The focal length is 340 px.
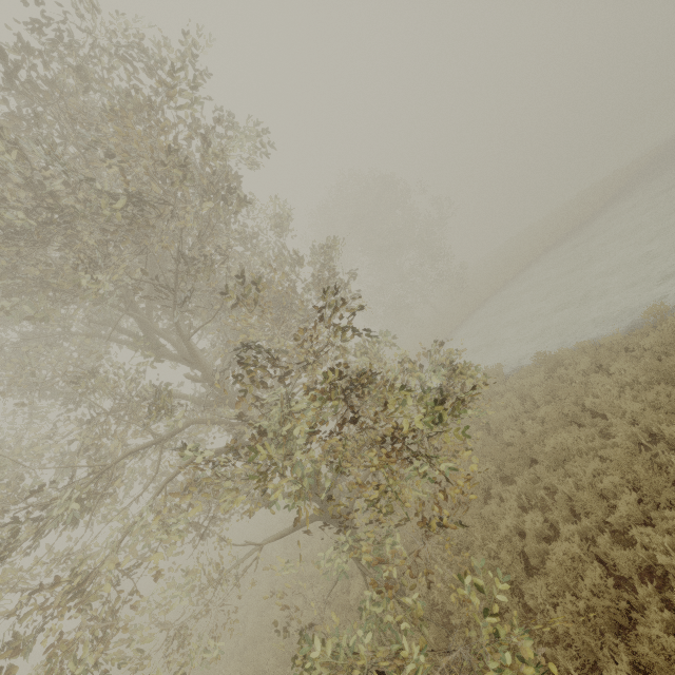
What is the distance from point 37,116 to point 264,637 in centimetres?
1428

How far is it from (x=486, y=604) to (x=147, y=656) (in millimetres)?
6409

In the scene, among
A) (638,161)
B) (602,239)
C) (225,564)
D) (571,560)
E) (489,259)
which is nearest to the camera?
(571,560)

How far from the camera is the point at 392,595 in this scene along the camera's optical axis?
5.45m

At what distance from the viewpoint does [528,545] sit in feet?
22.3

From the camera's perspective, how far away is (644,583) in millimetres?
5336

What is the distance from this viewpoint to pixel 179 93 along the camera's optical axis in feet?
17.0

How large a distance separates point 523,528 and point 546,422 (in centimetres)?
388

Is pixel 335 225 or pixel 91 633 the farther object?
pixel 335 225

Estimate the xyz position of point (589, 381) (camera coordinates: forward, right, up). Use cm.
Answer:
(945, 705, -123)

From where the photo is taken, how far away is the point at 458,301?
3403 centimetres

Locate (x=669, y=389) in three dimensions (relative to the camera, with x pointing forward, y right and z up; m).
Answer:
(7.53, 7.40, -1.16)

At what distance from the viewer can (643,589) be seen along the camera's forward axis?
497 centimetres

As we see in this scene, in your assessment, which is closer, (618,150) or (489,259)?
(489,259)

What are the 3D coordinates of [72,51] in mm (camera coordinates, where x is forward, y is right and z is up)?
(5801, -4559, 4922)

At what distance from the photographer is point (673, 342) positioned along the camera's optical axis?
28.1ft

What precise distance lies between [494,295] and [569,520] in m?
23.8

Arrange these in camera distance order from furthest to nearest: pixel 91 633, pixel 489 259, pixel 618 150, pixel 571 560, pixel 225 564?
pixel 618 150
pixel 489 259
pixel 225 564
pixel 571 560
pixel 91 633

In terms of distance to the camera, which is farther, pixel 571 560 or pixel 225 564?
pixel 225 564

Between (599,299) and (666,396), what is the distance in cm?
906
